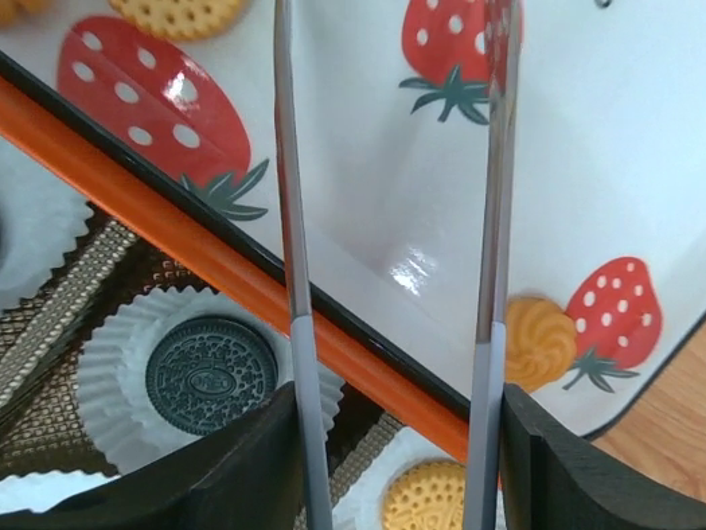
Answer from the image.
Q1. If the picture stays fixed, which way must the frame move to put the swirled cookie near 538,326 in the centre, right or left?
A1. Right.

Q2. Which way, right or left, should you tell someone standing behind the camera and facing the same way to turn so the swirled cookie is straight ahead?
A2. Right.

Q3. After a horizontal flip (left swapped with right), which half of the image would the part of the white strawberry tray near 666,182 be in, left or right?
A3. Left.

